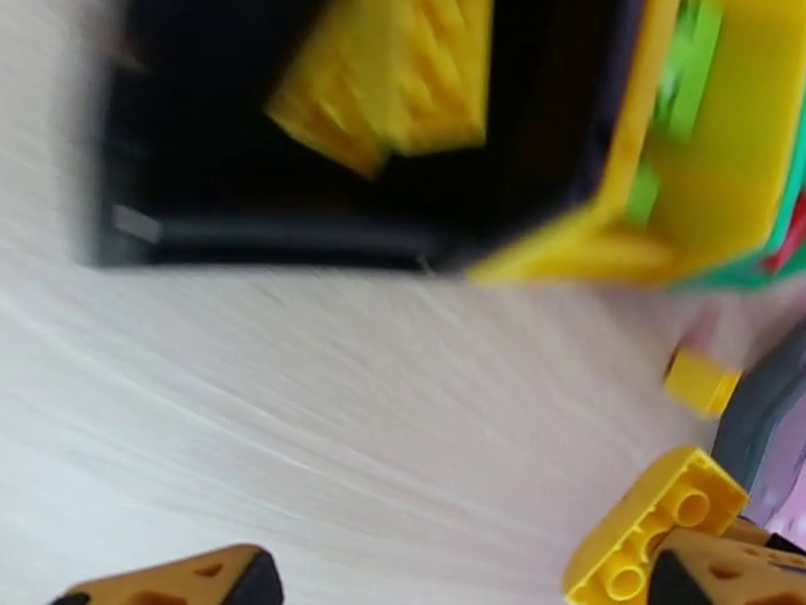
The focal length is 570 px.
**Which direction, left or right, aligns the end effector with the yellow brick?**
right

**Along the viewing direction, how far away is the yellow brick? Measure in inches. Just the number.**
6.4

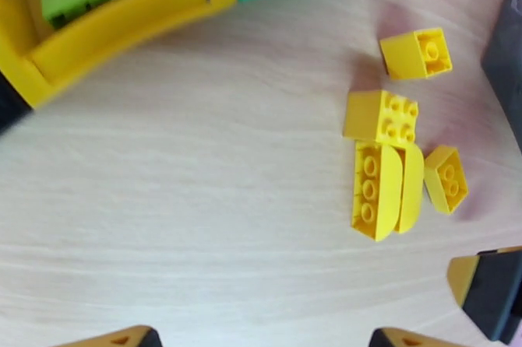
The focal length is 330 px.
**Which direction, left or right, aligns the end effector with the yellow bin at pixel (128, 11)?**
left

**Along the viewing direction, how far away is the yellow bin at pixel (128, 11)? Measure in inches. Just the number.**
4.9

